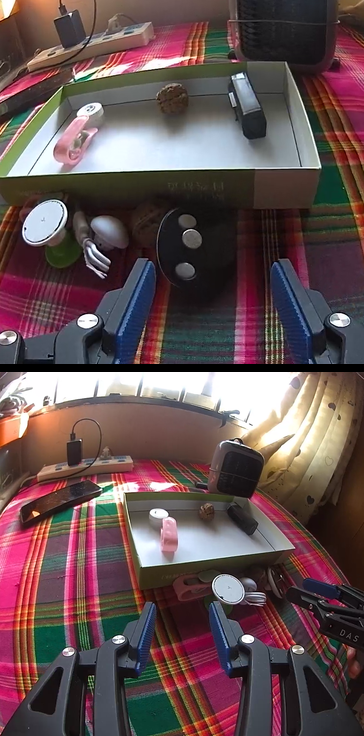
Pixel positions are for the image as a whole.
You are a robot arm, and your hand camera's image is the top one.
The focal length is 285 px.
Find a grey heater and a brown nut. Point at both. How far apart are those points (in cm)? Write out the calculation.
Grey heater: pixel (284, 18), depth ≈ 24.3 cm
Brown nut: pixel (172, 97), depth ≈ 23.8 cm
Offset across the image ≈ 14.4 cm
Depth offset = 24.3 - 23.8 = 0.5 cm
Straight-line distance = √(offset across the image² + depth offset²) = √(14.4² + 0.5²) = 14.4 cm
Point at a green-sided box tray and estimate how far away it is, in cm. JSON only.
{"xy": [166, 186], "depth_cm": 16.6}
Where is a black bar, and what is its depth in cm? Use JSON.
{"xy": [249, 106], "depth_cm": 20.8}
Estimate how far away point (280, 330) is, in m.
0.127
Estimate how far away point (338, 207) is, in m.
0.171
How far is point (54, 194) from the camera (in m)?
0.173
